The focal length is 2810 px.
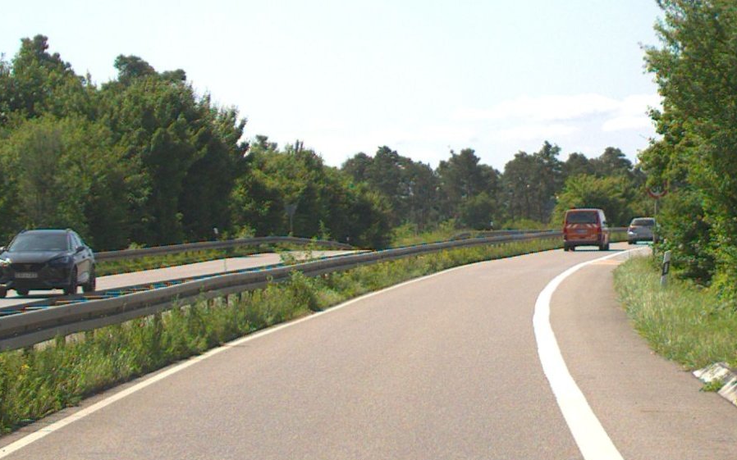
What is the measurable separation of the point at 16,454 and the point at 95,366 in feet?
20.2

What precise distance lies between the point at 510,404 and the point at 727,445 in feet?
14.8

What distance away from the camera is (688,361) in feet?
98.6

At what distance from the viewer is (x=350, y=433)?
69.0 ft

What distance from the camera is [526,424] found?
21.7 meters

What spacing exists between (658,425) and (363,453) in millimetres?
3157

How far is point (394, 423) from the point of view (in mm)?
21850

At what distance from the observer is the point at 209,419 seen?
22.2 meters

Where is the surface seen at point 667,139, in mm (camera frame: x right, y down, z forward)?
(6960, -2080, 65284)

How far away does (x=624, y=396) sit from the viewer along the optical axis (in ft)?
81.5

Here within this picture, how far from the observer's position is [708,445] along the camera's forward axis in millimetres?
19464

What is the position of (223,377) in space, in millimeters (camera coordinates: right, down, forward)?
(-1462, 1481, 28501)

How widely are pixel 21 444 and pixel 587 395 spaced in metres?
6.36

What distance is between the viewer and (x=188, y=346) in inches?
1257

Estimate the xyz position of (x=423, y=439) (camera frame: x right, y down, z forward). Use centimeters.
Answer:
(39, 150, 2024)

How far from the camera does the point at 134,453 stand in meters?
19.4
